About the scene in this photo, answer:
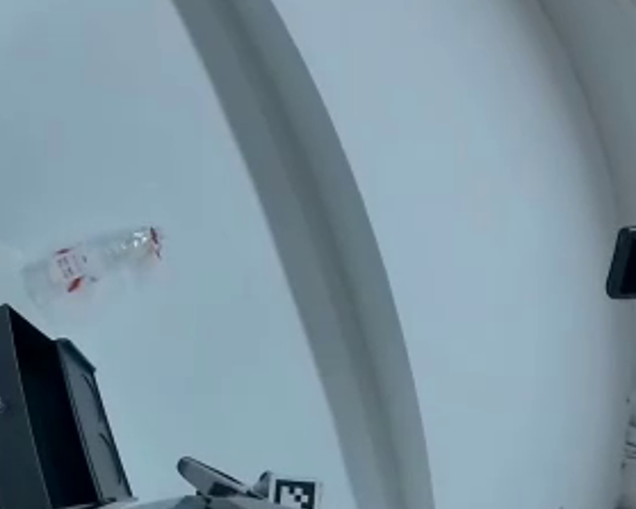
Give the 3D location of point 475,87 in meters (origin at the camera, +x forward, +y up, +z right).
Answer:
(1.147, 0.543, 0.526)

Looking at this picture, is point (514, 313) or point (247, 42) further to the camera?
point (514, 313)

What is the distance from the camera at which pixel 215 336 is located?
2.395ft

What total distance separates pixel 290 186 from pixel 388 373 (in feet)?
1.71

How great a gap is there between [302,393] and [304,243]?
1.215ft

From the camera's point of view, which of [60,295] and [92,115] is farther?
[92,115]

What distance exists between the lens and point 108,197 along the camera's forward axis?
0.66 meters

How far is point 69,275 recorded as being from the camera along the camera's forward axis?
526mm

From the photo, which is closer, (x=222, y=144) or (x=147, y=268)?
(x=147, y=268)

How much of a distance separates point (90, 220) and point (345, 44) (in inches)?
29.08

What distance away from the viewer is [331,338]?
34.09 inches

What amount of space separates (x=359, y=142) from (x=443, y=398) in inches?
24.83

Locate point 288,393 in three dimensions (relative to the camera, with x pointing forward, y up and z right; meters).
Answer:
(0.792, -0.332, -0.059)

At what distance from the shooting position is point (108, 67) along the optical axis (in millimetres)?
706

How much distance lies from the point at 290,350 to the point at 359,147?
0.49 metres

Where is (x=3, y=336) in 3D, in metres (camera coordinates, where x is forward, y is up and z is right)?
(0.247, -0.071, -0.316)

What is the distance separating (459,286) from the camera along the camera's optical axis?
0.91 metres

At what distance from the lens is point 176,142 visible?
0.76 metres

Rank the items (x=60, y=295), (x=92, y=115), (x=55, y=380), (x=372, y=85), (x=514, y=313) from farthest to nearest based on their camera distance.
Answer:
(x=514, y=313) → (x=372, y=85) → (x=92, y=115) → (x=60, y=295) → (x=55, y=380)

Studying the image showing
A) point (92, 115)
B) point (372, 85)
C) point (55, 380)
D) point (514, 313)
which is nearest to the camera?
point (55, 380)

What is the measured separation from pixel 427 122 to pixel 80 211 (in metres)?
0.89

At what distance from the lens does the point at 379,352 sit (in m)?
0.86

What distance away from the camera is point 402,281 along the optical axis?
803 millimetres
